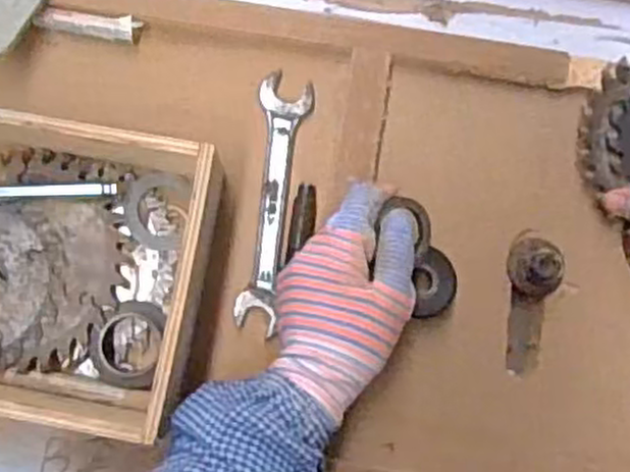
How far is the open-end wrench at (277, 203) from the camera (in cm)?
51.6
